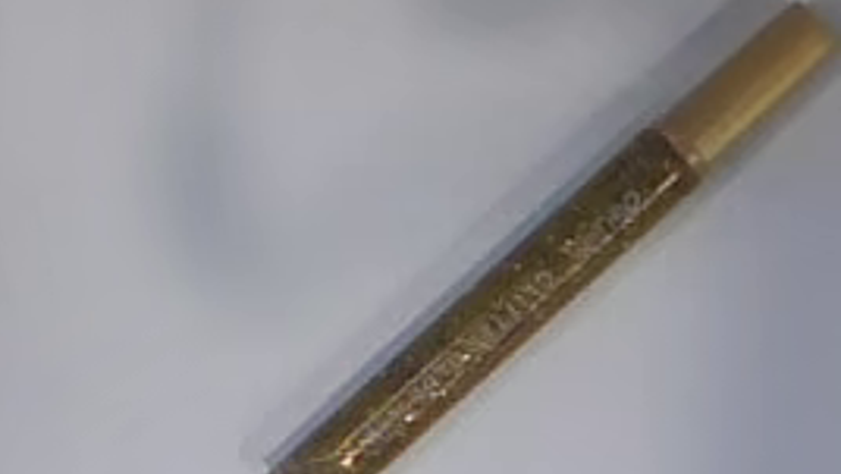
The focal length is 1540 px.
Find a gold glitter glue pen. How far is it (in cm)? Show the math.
Position in the image: (673, 155)
Opposite edges: (528, 237), (578, 293)
Apparent size = √((578 − 528)² + (293 − 237)²) = 75 px
True size ≈ 1.4 cm
Distance from the camera = focal length × true size / apparent size = 1540 × 1.4 / 75 = 28.7 cm
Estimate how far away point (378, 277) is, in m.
0.29
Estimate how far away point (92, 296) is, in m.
0.29
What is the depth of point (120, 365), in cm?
29.5
